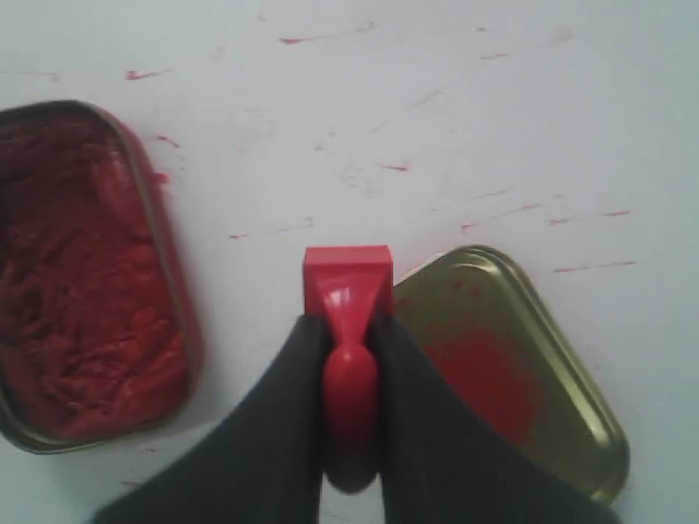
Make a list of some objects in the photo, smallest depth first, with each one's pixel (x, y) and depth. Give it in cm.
- metal tray: [127, 150], 21.1 cm
- rectangular container: [99, 338], 22.6 cm
- metal tray: [477, 317], 23.6 cm

